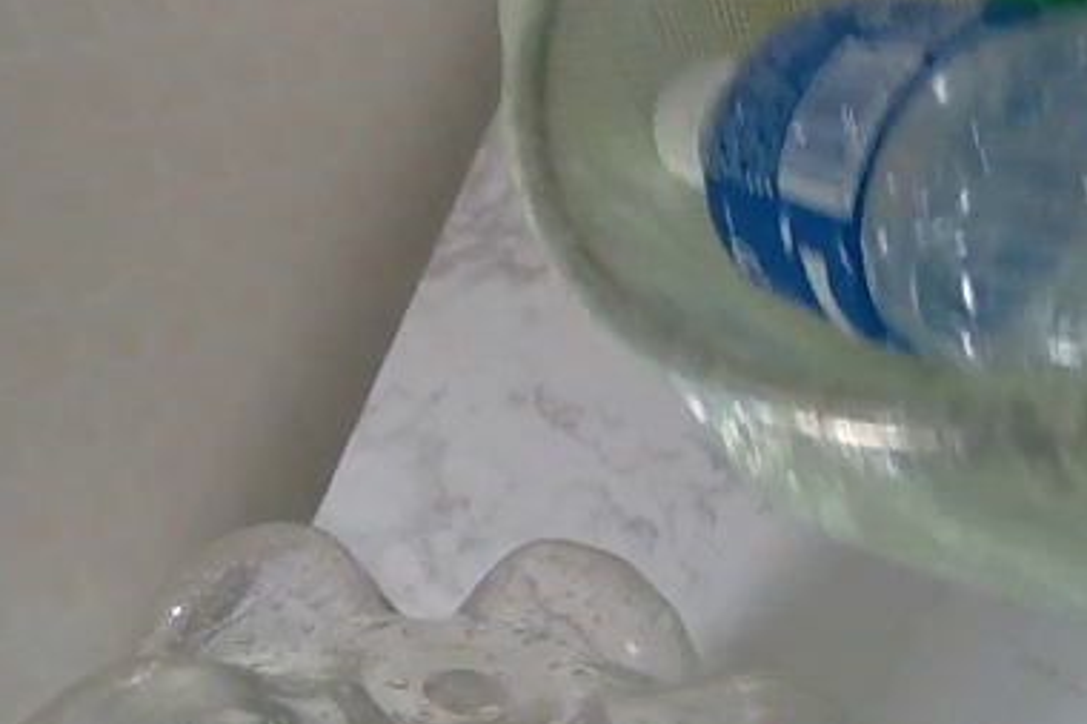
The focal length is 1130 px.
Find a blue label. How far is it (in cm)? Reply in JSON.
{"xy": [793, 133], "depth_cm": 20.6}
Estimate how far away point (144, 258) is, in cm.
73.9
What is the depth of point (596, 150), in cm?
25.6
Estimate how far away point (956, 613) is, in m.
0.43
